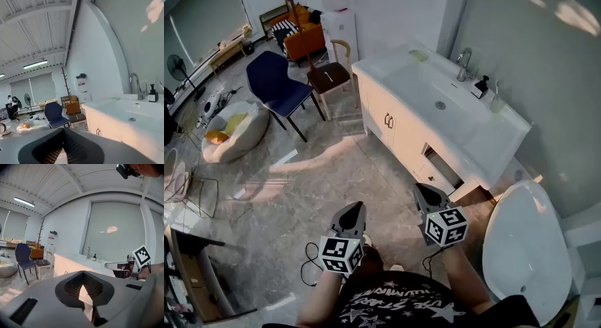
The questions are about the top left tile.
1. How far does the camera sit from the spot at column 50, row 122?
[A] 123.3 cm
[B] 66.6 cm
A
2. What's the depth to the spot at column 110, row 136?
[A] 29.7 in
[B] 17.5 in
B
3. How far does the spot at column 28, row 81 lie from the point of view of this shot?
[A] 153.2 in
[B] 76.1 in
A
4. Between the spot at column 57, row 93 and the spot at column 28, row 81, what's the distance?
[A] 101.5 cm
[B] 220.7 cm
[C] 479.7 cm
B
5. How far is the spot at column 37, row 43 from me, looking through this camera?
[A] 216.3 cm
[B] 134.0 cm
A
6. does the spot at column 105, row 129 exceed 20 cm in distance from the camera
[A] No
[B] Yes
B
